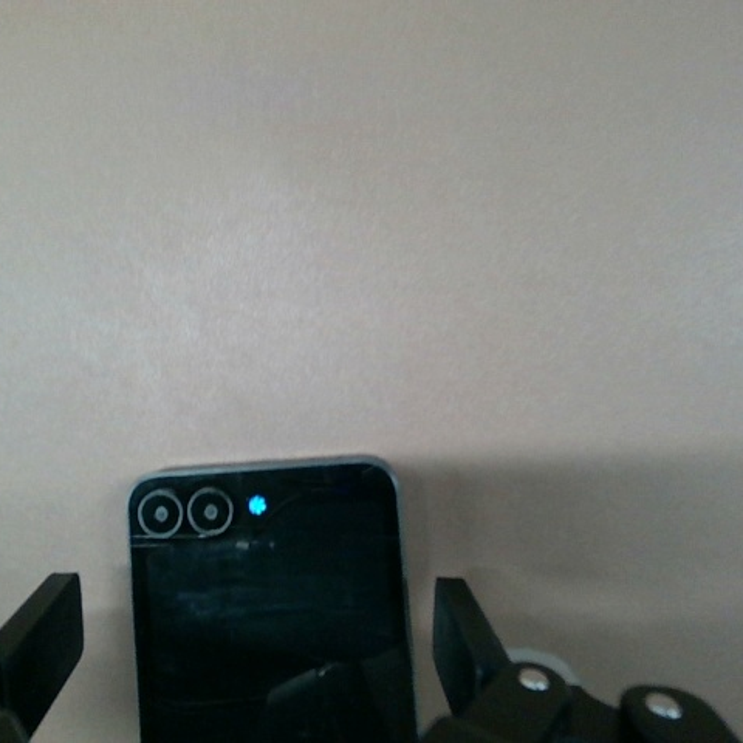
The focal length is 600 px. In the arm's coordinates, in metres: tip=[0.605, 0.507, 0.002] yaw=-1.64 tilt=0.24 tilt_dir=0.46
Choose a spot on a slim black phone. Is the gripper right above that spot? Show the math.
Slim black phone: pixel (270, 579)
Going straight down, the gripper lands at: (262, 592)
Gap right in the picture ≈ 0.003 m
Gap up in the picture ≈ 0.004 m
Picture right, in the arm's axes = (cos(yaw), sin(yaw)) = (cos(-1.64), sin(-1.64)) = (-0.069, -0.998)
Picture up, in the arm's axes = (-sin(yaw), cos(yaw)) = (0.998, -0.069)
Move = gap right × picture right + gap up × picture up = 0.003 × (-0.069, -0.998) + 0.004 × (0.998, -0.069) = (0.004, -0.003) m
Goal = tip + move = (0.605, 0.507) + (0.004, -0.003) = (0.609, 0.504) m
Distance to move = √(0.004² + (-0.003)²) = 0.005 m
Lined up (within 0.02 m)? 0.005 < 0.02, so yes
